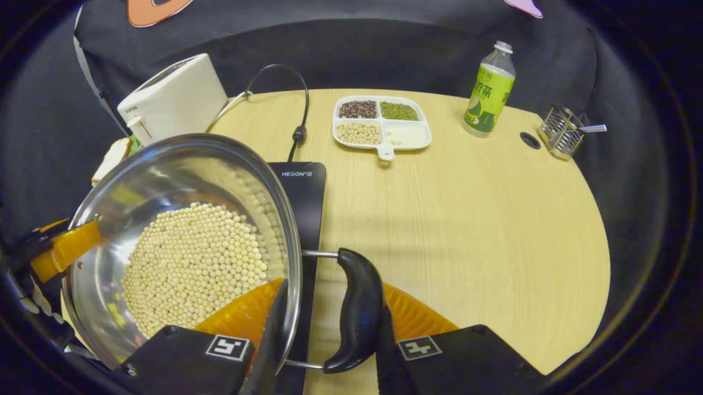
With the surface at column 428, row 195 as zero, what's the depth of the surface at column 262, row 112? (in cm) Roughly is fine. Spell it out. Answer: Eleven centimetres.
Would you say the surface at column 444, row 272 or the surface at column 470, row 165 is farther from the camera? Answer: The surface at column 470, row 165.
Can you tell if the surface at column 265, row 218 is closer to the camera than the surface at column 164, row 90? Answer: Yes.
